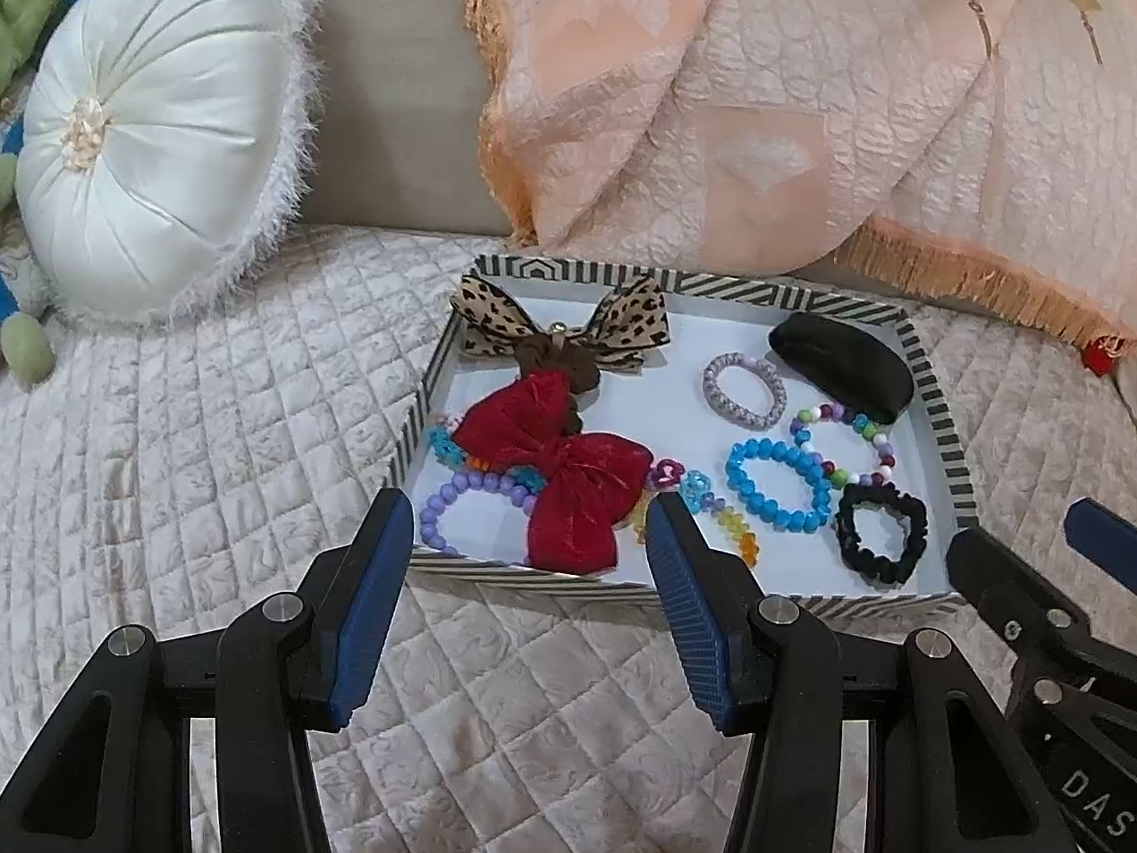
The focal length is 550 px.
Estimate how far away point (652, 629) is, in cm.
24.6
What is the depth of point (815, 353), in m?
0.333
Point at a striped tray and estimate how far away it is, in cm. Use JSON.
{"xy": [714, 316], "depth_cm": 38.8}
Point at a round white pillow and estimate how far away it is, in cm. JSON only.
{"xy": [164, 154], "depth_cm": 34.2}
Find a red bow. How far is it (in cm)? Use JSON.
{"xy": [595, 477], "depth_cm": 27.7}
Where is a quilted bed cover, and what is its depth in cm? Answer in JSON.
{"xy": [531, 783], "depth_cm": 19.5}
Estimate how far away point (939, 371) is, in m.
0.347
